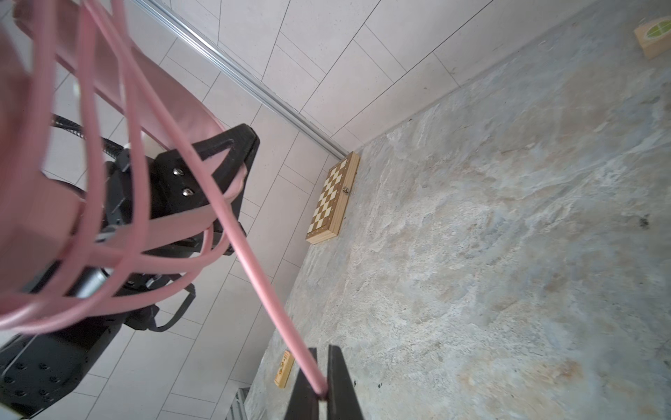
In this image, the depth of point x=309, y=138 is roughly 30.5 inches.
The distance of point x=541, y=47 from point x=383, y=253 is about 13.4 inches.
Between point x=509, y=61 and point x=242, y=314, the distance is 29.7 inches.
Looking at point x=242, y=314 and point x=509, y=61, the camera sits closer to point x=509, y=61.
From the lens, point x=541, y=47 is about 12.6 inches away.
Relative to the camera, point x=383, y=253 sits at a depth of 15.7 inches.
